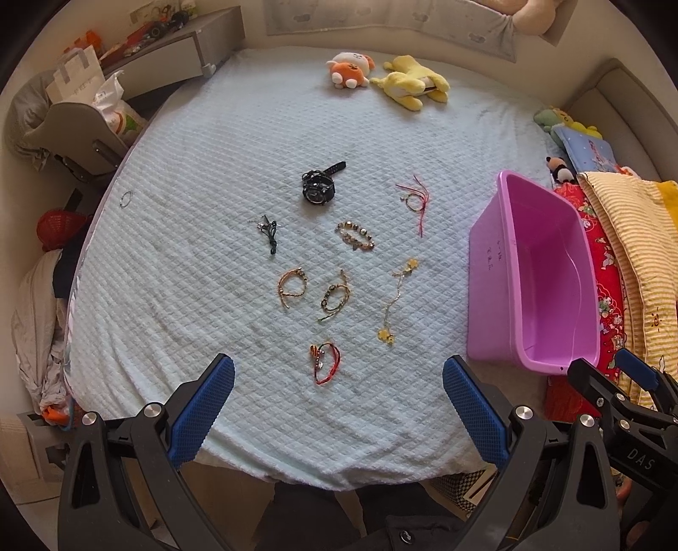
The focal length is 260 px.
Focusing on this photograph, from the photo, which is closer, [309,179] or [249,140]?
[309,179]

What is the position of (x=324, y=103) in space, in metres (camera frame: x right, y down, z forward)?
(-0.045, -0.548, 0.655)

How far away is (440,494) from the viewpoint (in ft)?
2.424

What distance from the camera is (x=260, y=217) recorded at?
0.527 metres

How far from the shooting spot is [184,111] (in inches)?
25.04

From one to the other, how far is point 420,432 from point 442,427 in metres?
0.046

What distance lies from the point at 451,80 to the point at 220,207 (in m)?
1.042

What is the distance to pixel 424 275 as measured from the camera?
20.10 inches

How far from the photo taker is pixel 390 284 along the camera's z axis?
1.630 ft

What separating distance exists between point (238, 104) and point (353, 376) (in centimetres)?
84.3

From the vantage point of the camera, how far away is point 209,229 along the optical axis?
0.513 m

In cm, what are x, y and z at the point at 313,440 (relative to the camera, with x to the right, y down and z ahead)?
(-4.7, 27.8, 40.0)

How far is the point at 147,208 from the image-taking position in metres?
0.522

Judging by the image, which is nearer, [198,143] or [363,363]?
[363,363]

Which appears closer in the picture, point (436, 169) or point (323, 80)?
point (436, 169)

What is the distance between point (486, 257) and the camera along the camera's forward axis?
0.430m

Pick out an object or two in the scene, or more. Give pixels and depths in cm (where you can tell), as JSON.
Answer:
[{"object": "pale blue bed cover", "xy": [191, 275], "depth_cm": 47.9}, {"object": "black watch", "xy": [318, 187], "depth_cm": 50.5}, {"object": "empty pink tub", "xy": [533, 275], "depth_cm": 52.5}, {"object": "beaded bracelet", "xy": [355, 235]}, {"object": "red cord bracelet", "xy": [326, 363]}, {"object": "cluttered chair", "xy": [75, 123]}]

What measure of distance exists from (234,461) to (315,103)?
3.038 feet
